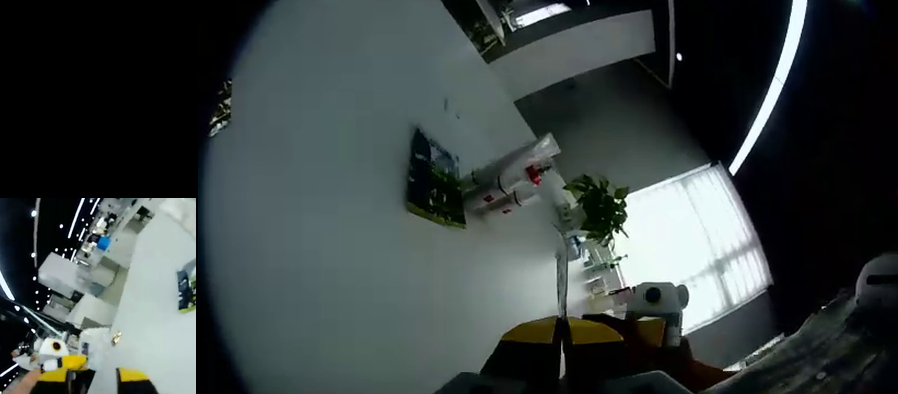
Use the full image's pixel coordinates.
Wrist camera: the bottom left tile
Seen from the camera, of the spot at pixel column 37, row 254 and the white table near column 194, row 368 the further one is the spot at pixel column 37, row 254.
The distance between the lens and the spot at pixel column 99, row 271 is 3.63 meters.
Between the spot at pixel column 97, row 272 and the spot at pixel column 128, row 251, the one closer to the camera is the spot at pixel column 128, row 251.
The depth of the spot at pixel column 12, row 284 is 3.36 meters.
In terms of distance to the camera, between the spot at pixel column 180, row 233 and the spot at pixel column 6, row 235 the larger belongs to the spot at pixel column 6, row 235.
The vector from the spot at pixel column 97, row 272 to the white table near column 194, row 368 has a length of 3.56 meters.
